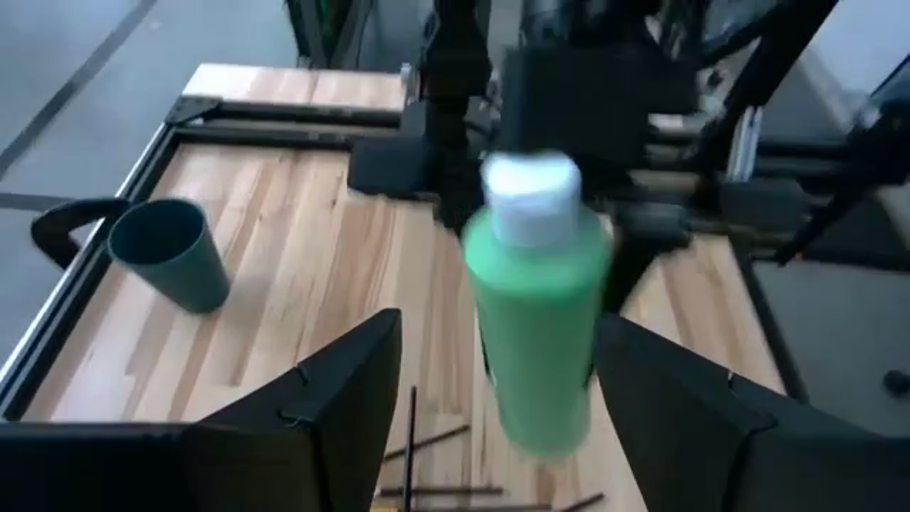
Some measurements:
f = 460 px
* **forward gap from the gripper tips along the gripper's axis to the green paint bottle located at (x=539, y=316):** 3.2 centimeters
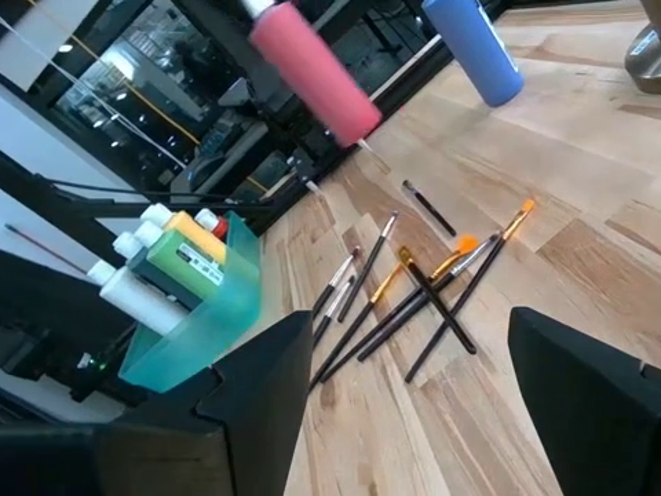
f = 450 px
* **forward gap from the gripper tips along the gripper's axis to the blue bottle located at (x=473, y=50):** 41.5 centimeters
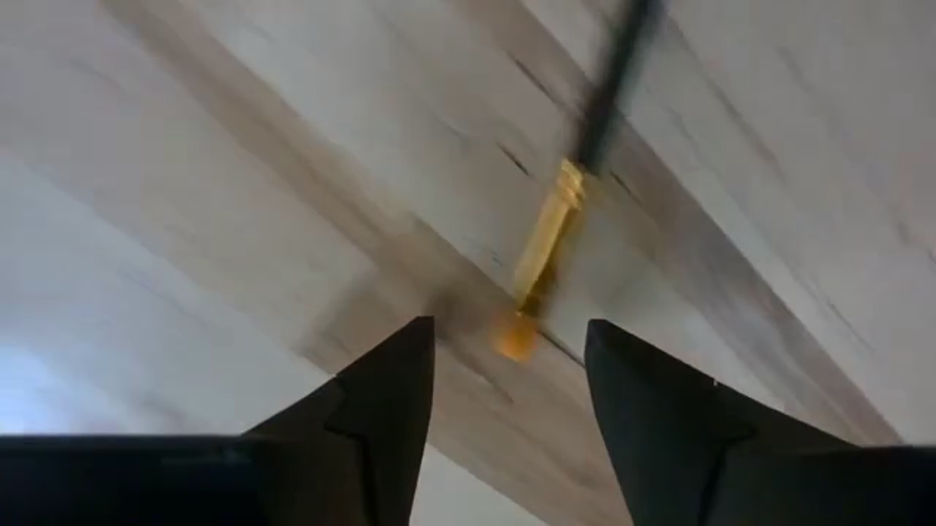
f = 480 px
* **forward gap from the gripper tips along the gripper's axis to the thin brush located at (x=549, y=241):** 0.9 centimeters
